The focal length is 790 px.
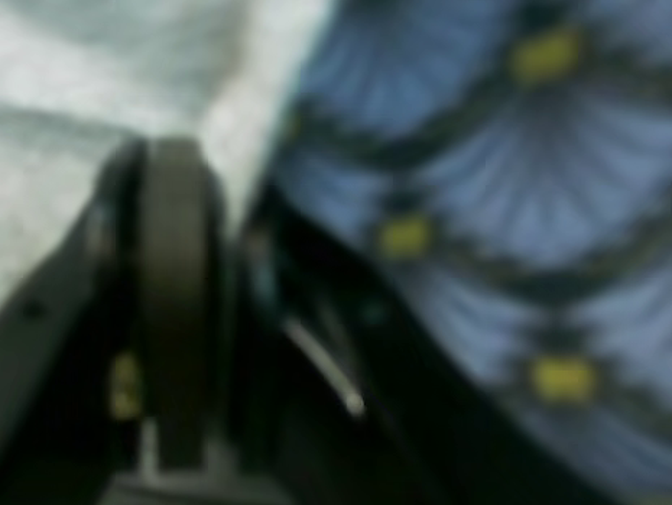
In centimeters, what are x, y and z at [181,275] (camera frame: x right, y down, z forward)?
(-1.8, 0.3, 9.0)

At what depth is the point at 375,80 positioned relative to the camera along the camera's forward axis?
4.40 inches

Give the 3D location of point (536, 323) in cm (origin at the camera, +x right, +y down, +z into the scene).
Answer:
(2.5, 0.9, 10.6)

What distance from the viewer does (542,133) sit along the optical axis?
10.3 centimetres

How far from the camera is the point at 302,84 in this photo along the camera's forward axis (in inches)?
4.56

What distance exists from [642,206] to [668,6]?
0.074 feet

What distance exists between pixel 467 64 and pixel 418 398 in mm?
49

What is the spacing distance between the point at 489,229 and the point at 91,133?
6.6 centimetres

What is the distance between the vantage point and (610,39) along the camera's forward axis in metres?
0.10

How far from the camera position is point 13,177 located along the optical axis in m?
0.14

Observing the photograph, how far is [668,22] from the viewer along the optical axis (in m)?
0.10

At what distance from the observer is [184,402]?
0.306 feet

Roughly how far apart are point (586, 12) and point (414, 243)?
0.117ft

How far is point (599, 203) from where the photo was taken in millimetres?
101

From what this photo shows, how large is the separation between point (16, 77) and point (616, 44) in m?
0.10

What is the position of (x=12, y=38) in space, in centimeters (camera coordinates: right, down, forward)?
(-5.8, -3.8, 13.5)

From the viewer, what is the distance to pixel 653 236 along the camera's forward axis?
3.90 inches
